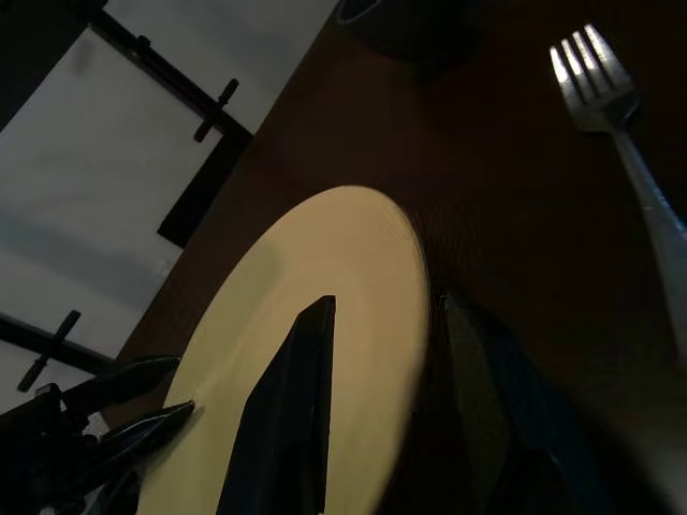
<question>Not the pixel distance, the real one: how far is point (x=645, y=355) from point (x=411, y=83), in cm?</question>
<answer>23 cm</answer>
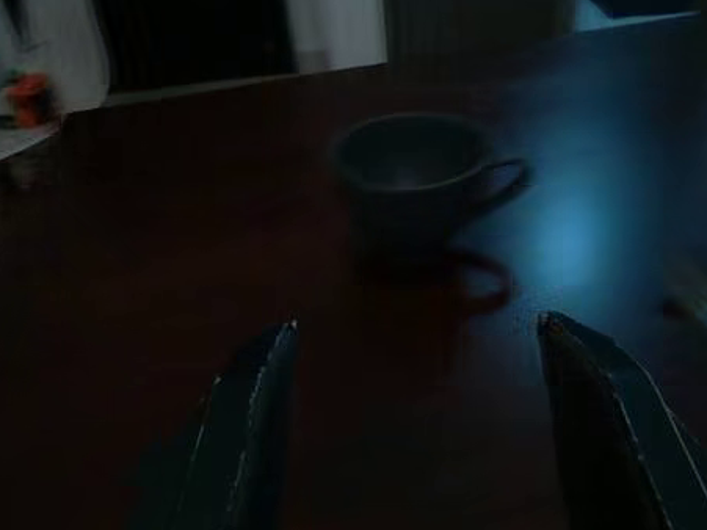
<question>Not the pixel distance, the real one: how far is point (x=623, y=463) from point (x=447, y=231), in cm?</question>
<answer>28 cm</answer>
